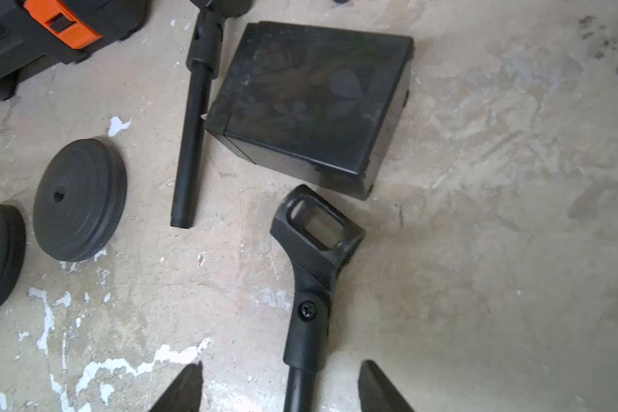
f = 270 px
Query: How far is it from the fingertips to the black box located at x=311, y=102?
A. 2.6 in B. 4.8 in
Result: B
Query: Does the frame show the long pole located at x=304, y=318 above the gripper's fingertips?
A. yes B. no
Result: A
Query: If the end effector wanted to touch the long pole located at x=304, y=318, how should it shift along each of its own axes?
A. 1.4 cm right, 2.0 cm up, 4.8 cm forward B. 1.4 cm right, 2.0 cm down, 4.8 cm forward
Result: B
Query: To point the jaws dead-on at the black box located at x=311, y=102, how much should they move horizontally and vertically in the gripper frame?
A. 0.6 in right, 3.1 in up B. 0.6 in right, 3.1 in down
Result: A
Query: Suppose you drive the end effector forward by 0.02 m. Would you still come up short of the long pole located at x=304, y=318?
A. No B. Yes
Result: B
